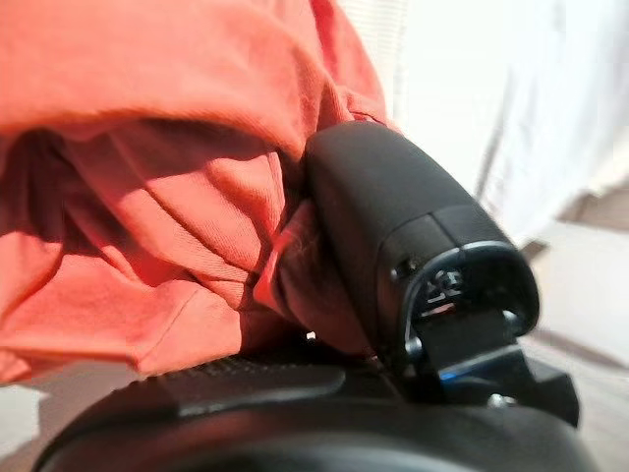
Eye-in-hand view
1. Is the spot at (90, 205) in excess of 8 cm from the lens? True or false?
True.
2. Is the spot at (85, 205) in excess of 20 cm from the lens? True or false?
False.
